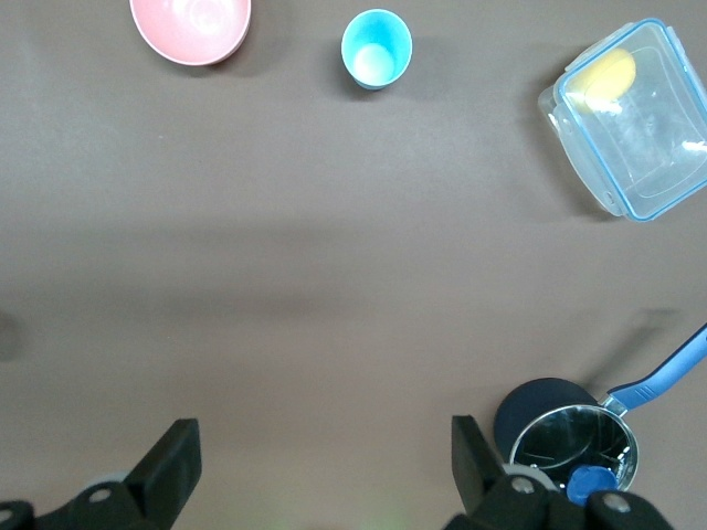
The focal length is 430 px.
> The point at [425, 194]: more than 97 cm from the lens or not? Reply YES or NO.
NO
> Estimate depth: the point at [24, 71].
54.0 cm
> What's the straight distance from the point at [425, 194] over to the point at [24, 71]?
53.7 cm
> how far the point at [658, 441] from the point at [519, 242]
38.4 cm
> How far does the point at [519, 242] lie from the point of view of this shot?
58.1 cm
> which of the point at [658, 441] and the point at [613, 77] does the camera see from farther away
the point at [658, 441]
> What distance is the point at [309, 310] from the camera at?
60.3 cm
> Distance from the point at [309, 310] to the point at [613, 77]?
46.8 cm
